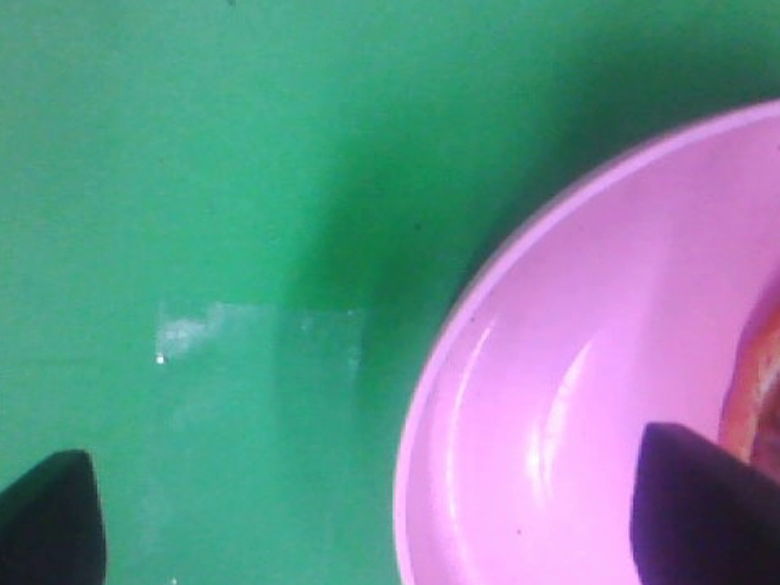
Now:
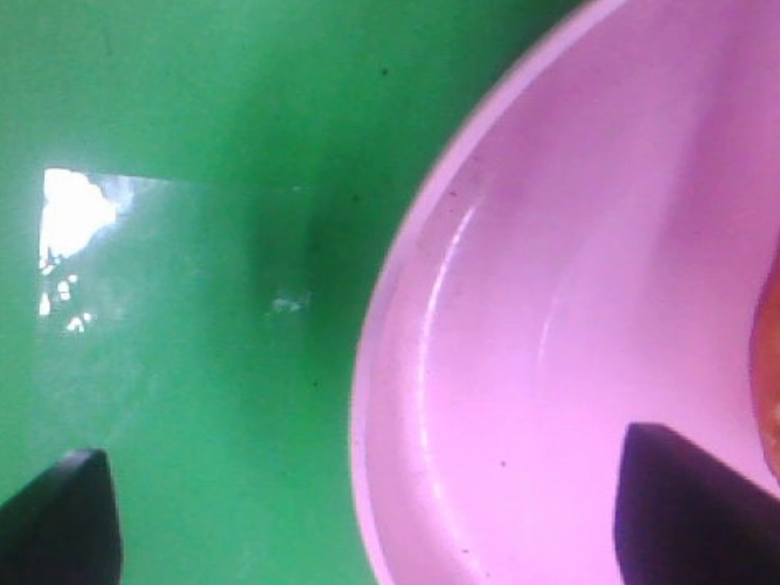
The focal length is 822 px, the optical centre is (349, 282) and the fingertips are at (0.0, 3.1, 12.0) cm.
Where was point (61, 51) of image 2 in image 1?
[176, 213]
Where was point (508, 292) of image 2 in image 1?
[519, 394]
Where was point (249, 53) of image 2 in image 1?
[316, 211]
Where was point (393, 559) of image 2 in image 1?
out of view
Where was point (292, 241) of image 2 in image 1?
[347, 353]
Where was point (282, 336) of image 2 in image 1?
[338, 428]
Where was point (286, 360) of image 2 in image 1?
[340, 446]
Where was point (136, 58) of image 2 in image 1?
[231, 216]
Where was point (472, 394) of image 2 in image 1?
[491, 474]
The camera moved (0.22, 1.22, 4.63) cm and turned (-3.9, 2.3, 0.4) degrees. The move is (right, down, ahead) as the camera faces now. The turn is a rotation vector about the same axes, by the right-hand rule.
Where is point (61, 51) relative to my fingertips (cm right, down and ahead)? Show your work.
Match in image 1: (176, 213)
Lens distortion: small
Corrected for the turn = (176, 213) rotated by (3.9, -2.3, -0.4) degrees = (139, 157)
Disparity in y = 157 − 51 = 106 px
Pixels from centre = 157 − 282 = -125 px
Depth = (focal length × move down − pixels from centre × move ahead) / disparity = (822 × 1.22 − (-125) × 4.63) / 106 = (1002.84 − (-578.75)) / 106 = 1581.59 / 106 = 14.9 cm
Right of the camera = (x − centre x) × depth / focal length = (61 − 349) × 14.9 / 822 = -5.2 cm
Down from the camera = (y − centre y) × depth / focal length = (51 − 282) × 14.9 / 822 = -4.2 cm
From the fingertips = (right, down, depth) − fingertips = (-5.2, -4.2, 14.9) − (0.0, 3.1, 12.0) = (-5.2, -7.3, 2.9) cm
Between the fingers? no
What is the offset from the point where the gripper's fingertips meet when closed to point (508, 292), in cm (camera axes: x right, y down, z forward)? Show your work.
Match in image 1: (519, 394)
Lens distortion: small
Corrected for the turn = (519, 394) rotated by (3.9, -2.3, -0.4) degrees = (484, 336)
Disparity in y = 336 − 292 = 44 px
Pixels from centre = 336 − 282 = 54 px
Depth = (focal length × move down − pixels from centre × move ahead) / disparity = (822 × 1.22 − 54 × 4.63) / 44 = (1002.84 − 250.02) / 44 = 752.82 / 44 = 17.1 cm
Right of the camera = (x − centre x) × depth / focal length = (508 − 349) × 17.1 / 822 = 3.3 cm
Down from the camera = (y − centre y) × depth / focal length = (292 − 282) × 17.1 / 822 = 0.2 cm
From the fingertips = (right, down, depth) − fingertips = (3.3, 0.2, 17.1) − (0.0, 3.1, 12.0) = (3.3, -2.9, 5.1) cm
Between the fingers? no
